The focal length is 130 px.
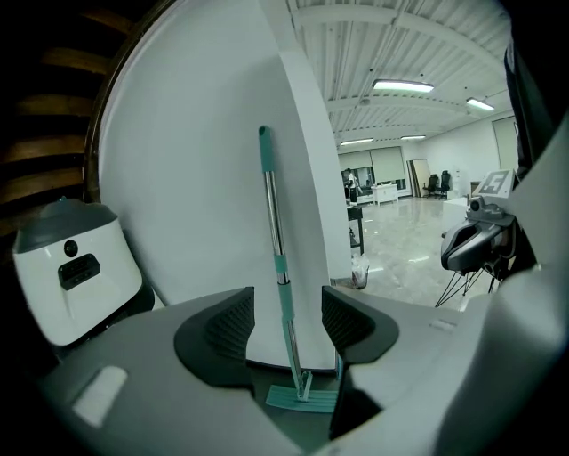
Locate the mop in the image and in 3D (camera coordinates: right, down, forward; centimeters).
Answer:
[276,257], at (-2.0, 6.8, 25.6)

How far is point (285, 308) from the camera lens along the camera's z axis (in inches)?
10.33

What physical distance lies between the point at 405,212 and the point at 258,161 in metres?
4.838

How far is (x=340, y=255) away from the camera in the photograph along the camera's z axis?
114.7 cm

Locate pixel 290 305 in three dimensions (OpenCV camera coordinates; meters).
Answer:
(0.008, 0.180, 0.264)

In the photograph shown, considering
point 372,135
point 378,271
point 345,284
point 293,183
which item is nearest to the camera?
point 293,183

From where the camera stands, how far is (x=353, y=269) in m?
1.244

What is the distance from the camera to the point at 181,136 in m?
0.271

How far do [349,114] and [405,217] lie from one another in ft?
10.134

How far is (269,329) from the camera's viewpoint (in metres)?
0.383

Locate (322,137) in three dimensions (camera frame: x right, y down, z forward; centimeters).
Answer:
(28.1, -67.5, 93.0)

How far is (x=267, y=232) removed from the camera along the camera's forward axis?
0.948 ft

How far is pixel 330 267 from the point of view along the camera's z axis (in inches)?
47.09

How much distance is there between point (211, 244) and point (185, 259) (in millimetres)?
146

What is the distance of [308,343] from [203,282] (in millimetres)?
417

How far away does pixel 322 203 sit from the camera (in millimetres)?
1066

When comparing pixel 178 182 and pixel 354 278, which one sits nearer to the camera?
pixel 178 182

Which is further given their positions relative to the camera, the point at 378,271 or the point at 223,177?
the point at 378,271
